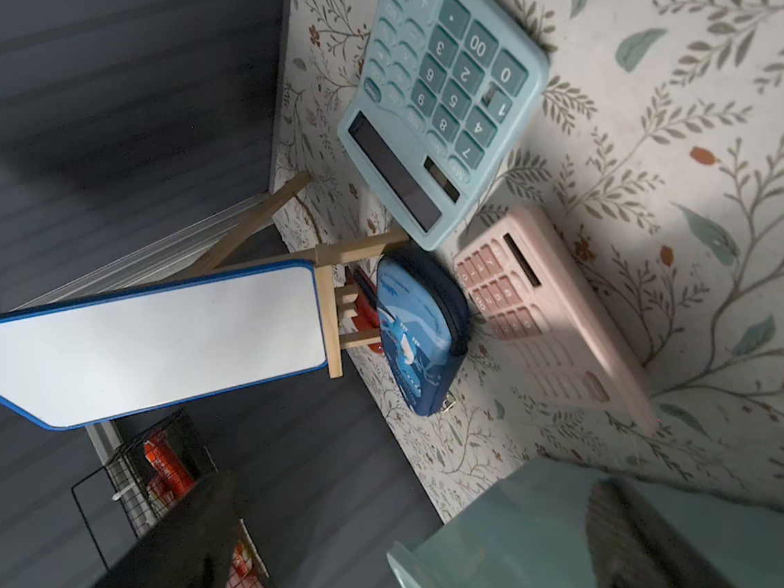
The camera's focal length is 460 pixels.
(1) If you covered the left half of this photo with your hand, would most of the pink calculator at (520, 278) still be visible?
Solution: yes
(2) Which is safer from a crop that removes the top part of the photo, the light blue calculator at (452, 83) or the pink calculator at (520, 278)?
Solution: the pink calculator
